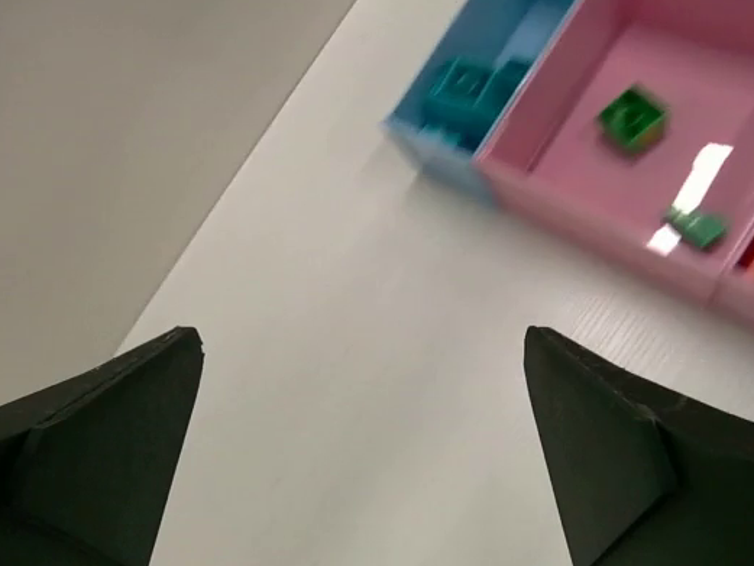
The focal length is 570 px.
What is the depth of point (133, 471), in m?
0.110
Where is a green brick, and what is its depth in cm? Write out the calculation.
Location: (633, 119)
Edge pixels: (612, 101), (655, 144)
Size in pixels = √((655 − 612)² + (144 − 101)²) = 61 px
Real size ≈ 4.0 cm
Depth = focal length × real size / size in pixels = 570 × 4.0 / 61 = 37.4 cm
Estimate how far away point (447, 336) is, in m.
0.399
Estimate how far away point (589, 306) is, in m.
0.367
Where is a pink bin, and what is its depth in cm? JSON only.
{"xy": [731, 87], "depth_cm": 36.6}
